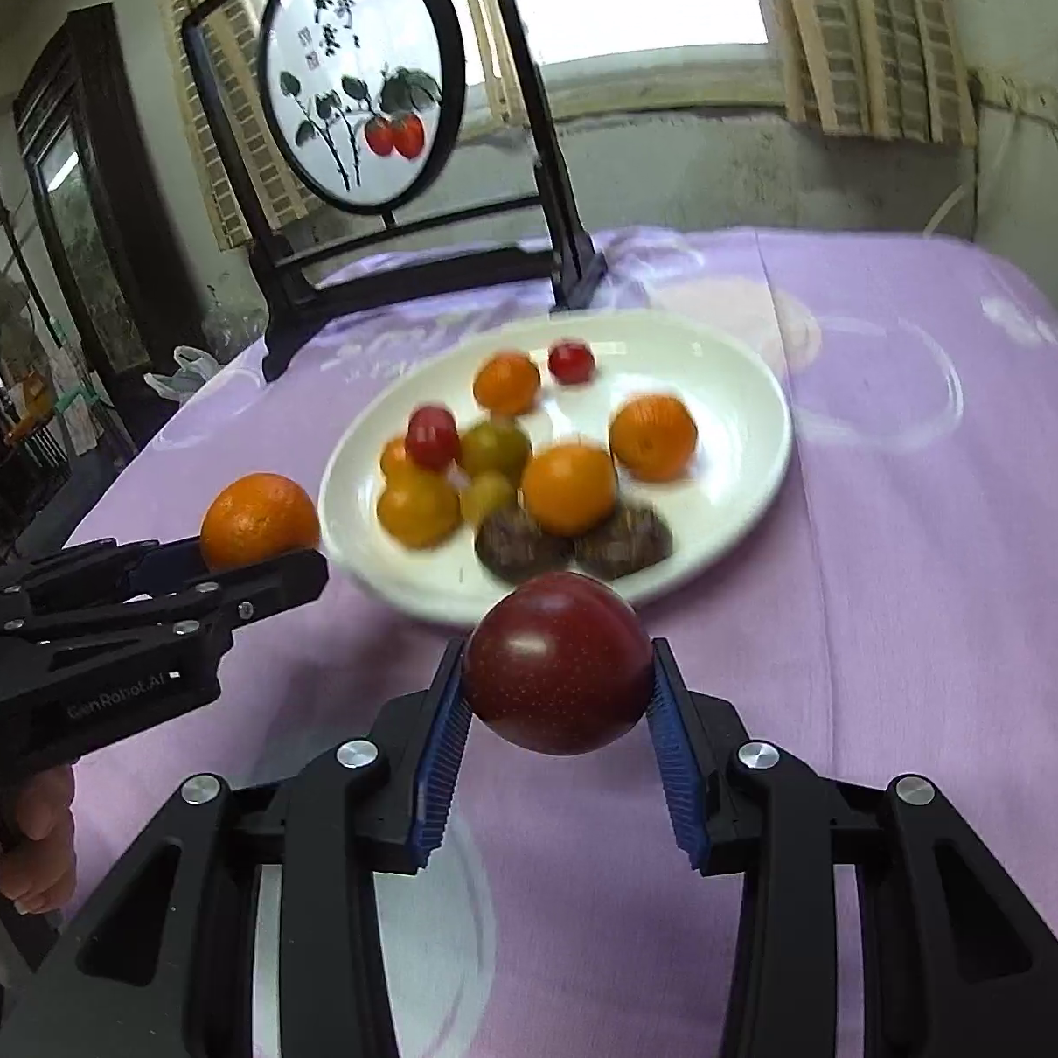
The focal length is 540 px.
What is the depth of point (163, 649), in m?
0.092
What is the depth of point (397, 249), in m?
1.117
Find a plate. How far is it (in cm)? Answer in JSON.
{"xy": [734, 396], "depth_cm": 28.9}
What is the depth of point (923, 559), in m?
0.198
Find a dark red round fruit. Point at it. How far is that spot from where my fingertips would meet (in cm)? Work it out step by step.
Where the fingertips would meet: at (564, 665), depth ≈ 12.9 cm
Dark red round fruit: at (559, 661), depth ≈ 9.8 cm
Forward = object depth - fingertip depth = 9.8 - 12.9 = -3.1 cm
Right of the fingertips ≈ -0.1 cm
Down from the fingertips ≈ -1.0 cm
Straight-line distance = √(forward² + right² + down²) = √((-3.1)² + (-0.1)² + (-1.0)²) = 3.3 cm
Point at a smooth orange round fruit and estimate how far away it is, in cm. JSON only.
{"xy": [262, 515], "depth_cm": 15.6}
